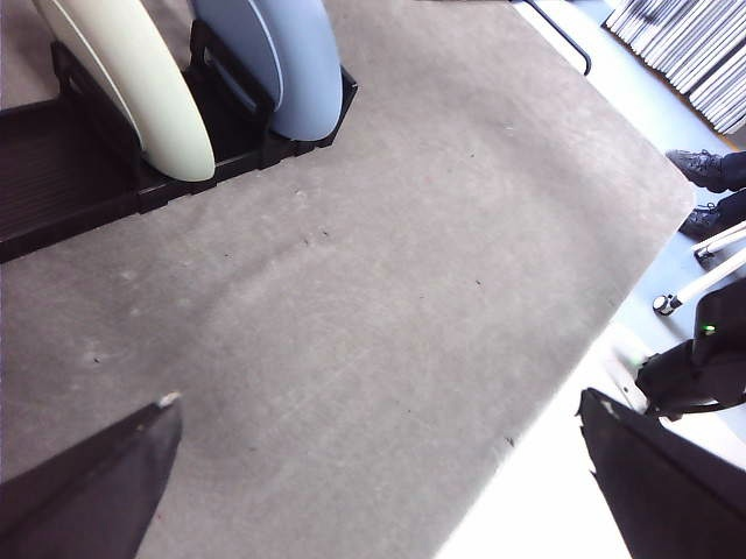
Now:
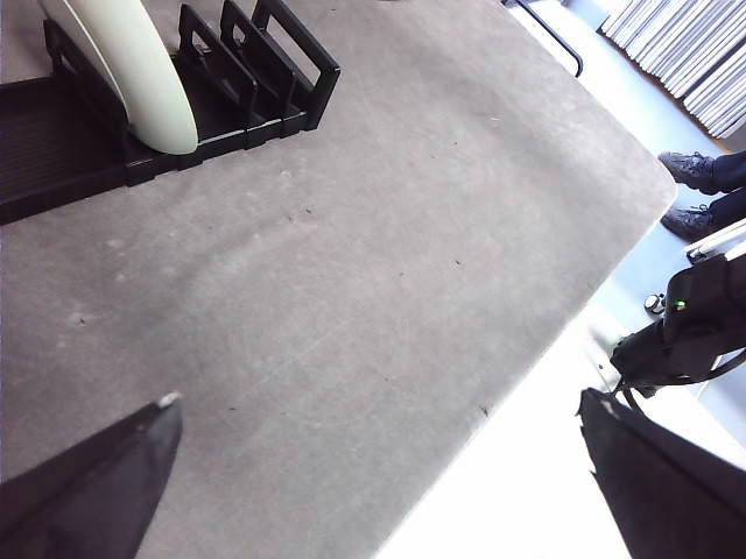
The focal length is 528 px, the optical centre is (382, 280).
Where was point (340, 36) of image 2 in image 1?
[353, 46]
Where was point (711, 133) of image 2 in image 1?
[717, 129]
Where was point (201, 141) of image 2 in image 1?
[216, 164]
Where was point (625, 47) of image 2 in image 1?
[630, 42]
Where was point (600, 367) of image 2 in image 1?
[626, 390]
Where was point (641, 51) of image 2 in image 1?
[646, 46]
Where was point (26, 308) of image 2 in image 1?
[37, 348]
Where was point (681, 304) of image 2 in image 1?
[710, 329]
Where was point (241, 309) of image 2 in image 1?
[260, 341]
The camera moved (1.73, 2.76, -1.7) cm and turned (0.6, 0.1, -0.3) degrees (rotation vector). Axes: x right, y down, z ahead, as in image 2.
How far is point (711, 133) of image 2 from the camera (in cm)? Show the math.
In image 1: (717, 129)
Lens distortion: small
Corrected for the turn = (717, 129) rotated by (-0.6, -0.1, 0.3) degrees = (716, 137)
Parallax in x = 716 - 711 = 5 px, too small to triangulate
Depth by eye ≈ 322.8 cm
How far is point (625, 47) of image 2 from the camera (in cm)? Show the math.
In image 1: (630, 42)
Lens distortion: small
Corrected for the turn = (630, 42) rotated by (-0.6, -0.1, 0.3) degrees = (629, 50)
Parallax in x = 629 - 625 = 4 px, too small to triangulate
Depth by eye ≈ 326.2 cm
